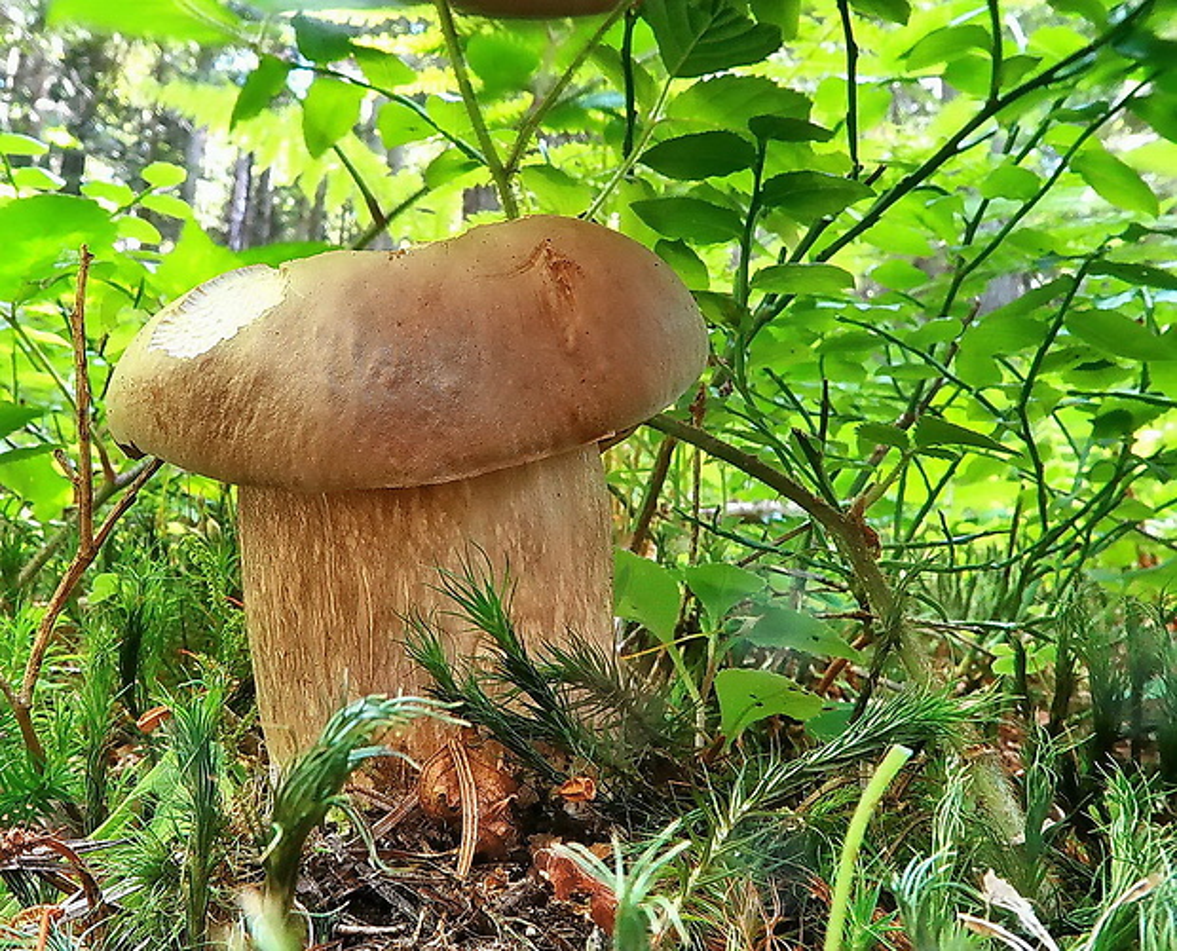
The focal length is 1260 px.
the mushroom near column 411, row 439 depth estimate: 220 mm.
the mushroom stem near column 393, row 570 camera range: 243 mm.
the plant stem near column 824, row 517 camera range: 271 mm.
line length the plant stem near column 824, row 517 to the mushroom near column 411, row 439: 97 mm.
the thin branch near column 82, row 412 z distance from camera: 252 mm.
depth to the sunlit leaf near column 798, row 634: 248 mm.
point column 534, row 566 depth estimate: 247 mm.
